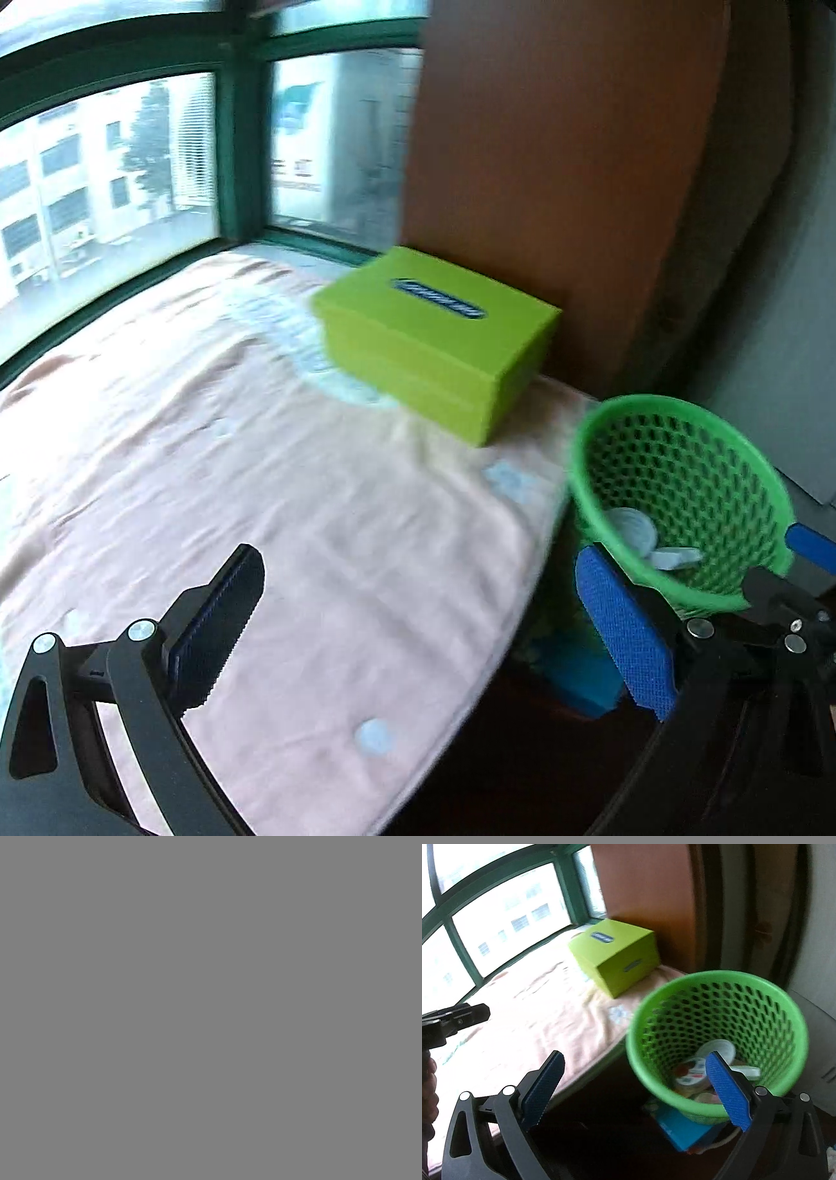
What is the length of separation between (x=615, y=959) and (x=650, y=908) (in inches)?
5.50

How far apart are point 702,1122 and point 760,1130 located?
33.2cm

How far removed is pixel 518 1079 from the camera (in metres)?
0.274

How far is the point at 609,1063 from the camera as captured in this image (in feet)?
0.950

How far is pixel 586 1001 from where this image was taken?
1.253ft

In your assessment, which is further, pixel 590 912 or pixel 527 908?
pixel 590 912

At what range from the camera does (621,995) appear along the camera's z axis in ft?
1.221

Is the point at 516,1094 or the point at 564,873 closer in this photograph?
the point at 516,1094

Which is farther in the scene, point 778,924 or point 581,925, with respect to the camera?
point 581,925

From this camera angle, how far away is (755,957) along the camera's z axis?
48.3 cm

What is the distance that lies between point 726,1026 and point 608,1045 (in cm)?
26.4

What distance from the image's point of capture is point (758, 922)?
39.4 cm

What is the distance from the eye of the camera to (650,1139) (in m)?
0.351

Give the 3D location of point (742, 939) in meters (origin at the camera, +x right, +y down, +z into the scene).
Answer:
(0.383, -0.240, 0.483)

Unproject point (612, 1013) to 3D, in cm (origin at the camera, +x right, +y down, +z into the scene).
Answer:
(-3.1, 0.3, 34.2)

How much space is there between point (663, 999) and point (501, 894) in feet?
2.815

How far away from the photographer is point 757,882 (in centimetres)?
30.8

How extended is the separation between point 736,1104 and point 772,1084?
0.204 meters

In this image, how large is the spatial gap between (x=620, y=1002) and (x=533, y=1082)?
28.8 centimetres

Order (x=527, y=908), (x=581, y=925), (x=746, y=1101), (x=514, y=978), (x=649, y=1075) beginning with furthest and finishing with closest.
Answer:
1. (x=581, y=925)
2. (x=527, y=908)
3. (x=514, y=978)
4. (x=649, y=1075)
5. (x=746, y=1101)

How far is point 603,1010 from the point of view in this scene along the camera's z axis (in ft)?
1.144

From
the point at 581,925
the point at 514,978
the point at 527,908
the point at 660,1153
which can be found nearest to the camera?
the point at 660,1153

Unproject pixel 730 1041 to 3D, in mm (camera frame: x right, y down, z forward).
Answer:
(240, 72, 374)
